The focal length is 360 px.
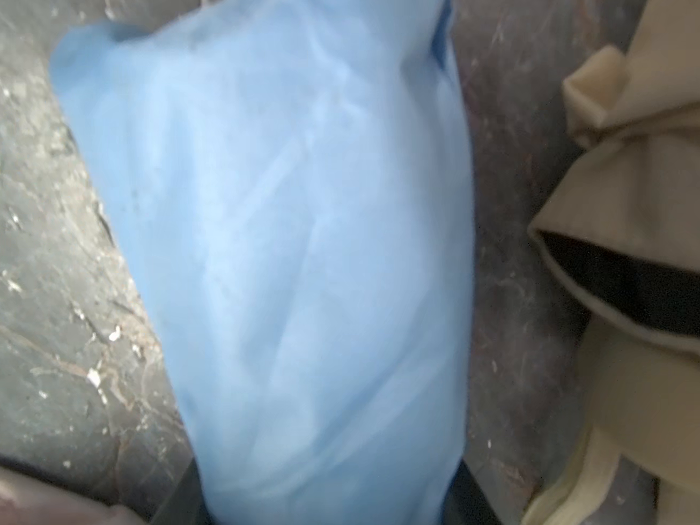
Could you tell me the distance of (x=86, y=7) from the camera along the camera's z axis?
74 millimetres

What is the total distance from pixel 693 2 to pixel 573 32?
0.068 ft

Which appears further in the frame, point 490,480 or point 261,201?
point 490,480

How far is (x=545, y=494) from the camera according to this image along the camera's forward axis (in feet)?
0.387

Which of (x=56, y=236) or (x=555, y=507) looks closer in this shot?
(x=56, y=236)

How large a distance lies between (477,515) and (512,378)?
0.065 m

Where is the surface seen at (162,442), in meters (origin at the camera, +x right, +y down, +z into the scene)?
(-0.061, 0.054, 0.114)

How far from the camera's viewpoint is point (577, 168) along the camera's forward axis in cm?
9.4

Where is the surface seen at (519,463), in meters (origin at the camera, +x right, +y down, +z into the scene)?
(0.055, 0.062, 0.130)

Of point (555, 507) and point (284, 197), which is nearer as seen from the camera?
point (284, 197)

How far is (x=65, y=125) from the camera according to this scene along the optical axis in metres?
0.080

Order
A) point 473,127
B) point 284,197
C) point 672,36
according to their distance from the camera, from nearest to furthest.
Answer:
point 284,197
point 672,36
point 473,127

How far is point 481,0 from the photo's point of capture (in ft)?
0.312

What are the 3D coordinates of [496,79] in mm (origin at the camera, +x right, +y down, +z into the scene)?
(39, -46, 98)

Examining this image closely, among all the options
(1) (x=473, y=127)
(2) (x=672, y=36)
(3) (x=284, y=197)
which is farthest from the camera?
(1) (x=473, y=127)

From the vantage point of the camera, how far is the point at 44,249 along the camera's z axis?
0.288ft

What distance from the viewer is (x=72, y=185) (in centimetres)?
8.4

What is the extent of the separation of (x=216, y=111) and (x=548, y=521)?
0.274 feet

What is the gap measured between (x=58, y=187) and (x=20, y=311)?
0.036 metres

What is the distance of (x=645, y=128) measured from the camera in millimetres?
86

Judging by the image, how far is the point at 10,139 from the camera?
0.260 ft

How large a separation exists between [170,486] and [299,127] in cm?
8.4
